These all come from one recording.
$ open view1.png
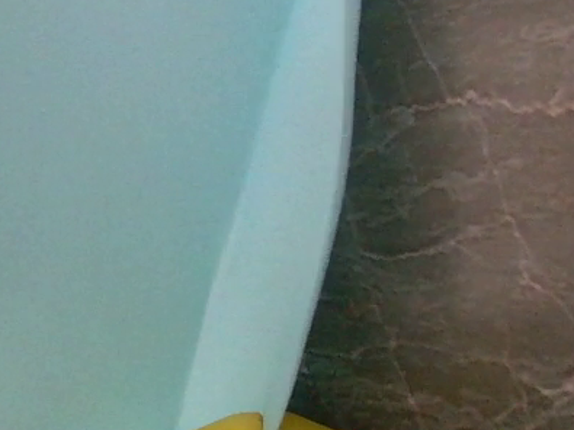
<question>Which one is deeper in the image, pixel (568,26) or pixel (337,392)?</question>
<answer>Pixel (337,392).</answer>
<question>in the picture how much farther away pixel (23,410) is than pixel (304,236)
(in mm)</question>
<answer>~28 mm.</answer>
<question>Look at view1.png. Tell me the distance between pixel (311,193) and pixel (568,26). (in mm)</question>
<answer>~40 mm.</answer>
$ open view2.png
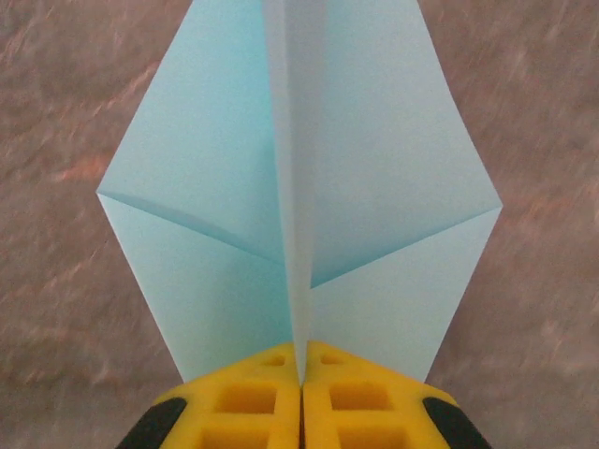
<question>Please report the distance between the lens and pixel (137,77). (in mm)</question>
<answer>~183 mm.</answer>
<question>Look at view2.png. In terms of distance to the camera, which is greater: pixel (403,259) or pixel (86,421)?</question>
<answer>Pixel (86,421).</answer>
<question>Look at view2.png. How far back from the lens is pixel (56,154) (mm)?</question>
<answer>~191 mm.</answer>
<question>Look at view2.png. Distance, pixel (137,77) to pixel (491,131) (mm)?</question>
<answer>~166 mm.</answer>
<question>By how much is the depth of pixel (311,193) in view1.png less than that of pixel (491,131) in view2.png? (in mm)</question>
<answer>52 mm.</answer>
